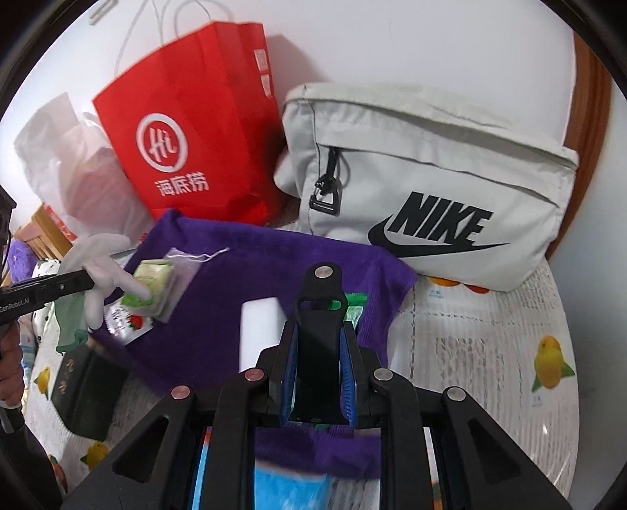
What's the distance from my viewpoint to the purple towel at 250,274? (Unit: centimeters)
27.4 cm from the camera.
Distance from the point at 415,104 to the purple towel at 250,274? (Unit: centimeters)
Just about 24.7 cm.
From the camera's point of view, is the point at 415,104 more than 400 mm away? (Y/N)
N
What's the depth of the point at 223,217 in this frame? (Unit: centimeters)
I'd estimate 30.7 cm.
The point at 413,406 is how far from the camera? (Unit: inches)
Estimated at 2.3 in.
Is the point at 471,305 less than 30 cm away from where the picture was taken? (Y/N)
Y
